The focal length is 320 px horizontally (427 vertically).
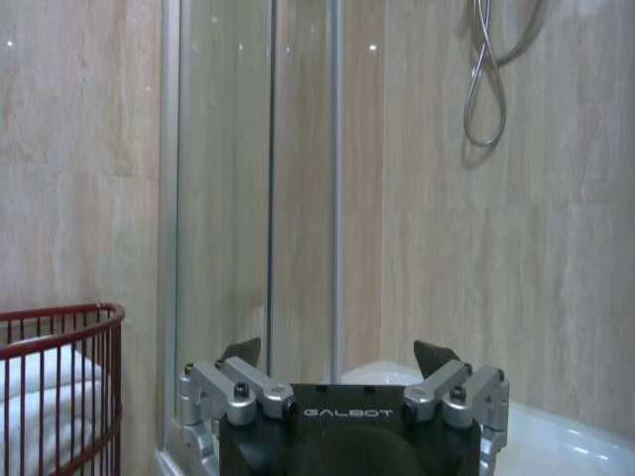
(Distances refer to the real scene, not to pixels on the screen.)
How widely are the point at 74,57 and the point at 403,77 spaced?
0.973 meters

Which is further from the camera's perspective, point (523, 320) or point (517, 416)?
point (523, 320)

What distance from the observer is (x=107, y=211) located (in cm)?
59.8

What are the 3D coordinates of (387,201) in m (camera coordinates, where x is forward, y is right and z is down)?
(1.199, 0.238, -0.118)

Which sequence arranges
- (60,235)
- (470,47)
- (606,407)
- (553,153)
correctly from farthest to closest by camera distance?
1. (470,47)
2. (553,153)
3. (606,407)
4. (60,235)

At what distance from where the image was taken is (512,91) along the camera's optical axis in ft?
3.099

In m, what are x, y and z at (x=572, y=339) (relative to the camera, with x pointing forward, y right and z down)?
(0.826, 0.638, 0.182)

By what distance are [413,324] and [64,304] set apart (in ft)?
3.108

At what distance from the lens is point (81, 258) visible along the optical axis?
0.566 meters

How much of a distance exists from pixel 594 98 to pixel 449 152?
0.366 metres

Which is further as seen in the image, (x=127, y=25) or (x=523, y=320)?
(x=523, y=320)

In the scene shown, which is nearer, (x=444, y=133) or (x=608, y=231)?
(x=608, y=231)

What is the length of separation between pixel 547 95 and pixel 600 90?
0.366ft

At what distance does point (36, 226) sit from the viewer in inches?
20.60

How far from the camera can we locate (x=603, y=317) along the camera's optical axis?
79.0 centimetres

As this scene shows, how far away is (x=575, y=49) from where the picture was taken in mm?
850

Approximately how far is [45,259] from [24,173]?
0.352 feet

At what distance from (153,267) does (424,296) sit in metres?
0.819

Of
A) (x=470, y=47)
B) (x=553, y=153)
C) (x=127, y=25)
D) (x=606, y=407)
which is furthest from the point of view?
(x=470, y=47)

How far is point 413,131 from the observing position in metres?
1.141

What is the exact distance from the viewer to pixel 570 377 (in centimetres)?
82.6

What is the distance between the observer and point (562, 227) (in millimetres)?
852

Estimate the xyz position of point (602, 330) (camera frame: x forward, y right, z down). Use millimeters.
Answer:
(790, 682, 158)
